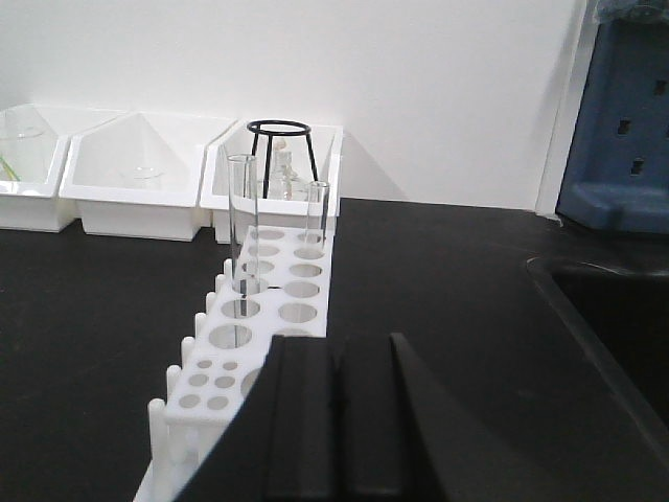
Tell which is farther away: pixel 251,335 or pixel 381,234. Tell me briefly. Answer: Pixel 381,234 sits farther back.
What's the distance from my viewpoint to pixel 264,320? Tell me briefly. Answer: Looks like 300 mm.
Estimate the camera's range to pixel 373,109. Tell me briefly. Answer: I'd say 765 mm.
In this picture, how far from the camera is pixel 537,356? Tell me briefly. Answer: About 451 mm from the camera.
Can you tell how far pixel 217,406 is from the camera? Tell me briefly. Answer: About 237 mm.
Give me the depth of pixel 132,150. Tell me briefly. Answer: Maybe 746 mm.
